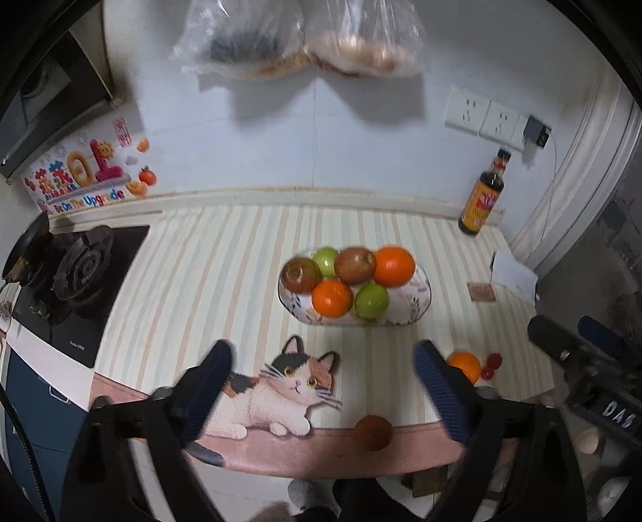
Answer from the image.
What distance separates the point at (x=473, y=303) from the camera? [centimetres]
About 43.9 centimetres
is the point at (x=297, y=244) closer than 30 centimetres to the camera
No
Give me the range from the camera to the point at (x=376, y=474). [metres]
About 0.264 metres
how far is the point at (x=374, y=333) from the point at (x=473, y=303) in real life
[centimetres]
About 23.1 centimetres
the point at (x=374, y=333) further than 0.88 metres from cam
No
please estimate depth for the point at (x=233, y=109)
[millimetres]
About 382 millimetres
